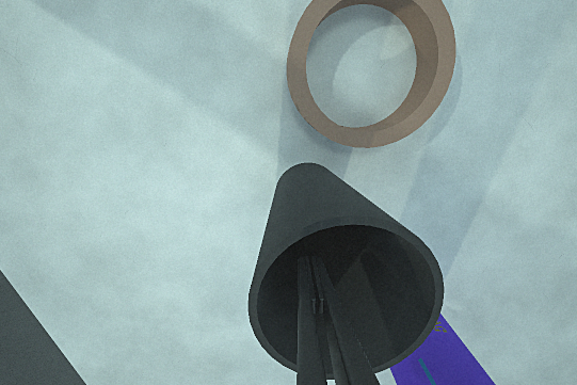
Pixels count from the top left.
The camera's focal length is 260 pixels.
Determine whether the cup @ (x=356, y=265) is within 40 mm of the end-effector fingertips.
nope
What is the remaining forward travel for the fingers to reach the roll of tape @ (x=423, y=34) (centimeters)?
about 8.8 cm
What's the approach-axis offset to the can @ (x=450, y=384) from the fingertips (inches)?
about 1.0 in
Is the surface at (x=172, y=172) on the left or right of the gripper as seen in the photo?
left
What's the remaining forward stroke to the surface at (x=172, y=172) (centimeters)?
about 9.8 cm
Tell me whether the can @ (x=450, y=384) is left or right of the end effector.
right
